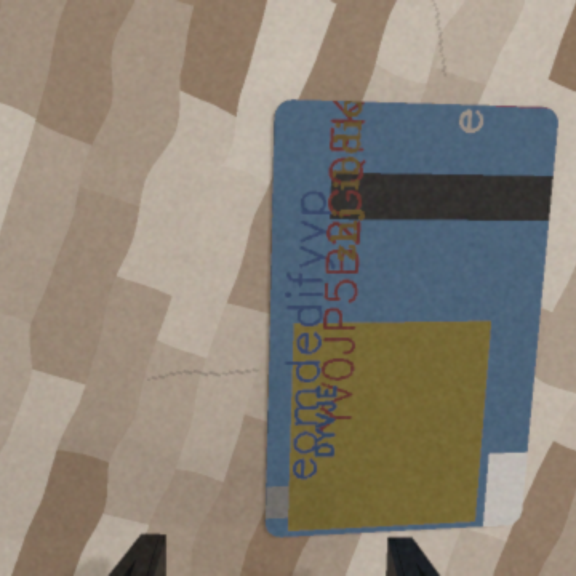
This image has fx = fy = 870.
**Let me know the depth of the card at <404, 312>.
a) 11.4 centimetres
b) 16.9 centimetres**
b

**Need to know: does aligning with the card at <404, 312> require a leftward move of the jaws?
a) Yes
b) No**
b

**Relative to the gripper, how far over to the left or right is the spot at <264, 136>, in cm?**
0.2 centimetres to the left

**Using the camera on my hand, how far up or down is the card at <404, 312> from where I point?
a) 4.0 centimetres up
b) 4.0 centimetres down**
a

**The spot at <264, 136> relative to the end effector axis, up/down, as seen from the wrist camera?
a) 7.4 centimetres up
b) 7.4 centimetres down**
a

**Given the gripper's current pointing direction, how far ahead of the fingertips is the spot at <264, 136>?
a) 3.4 centimetres
b) 1.6 centimetres
c) 7.1 centimetres
d) 15.2 centimetres**
b

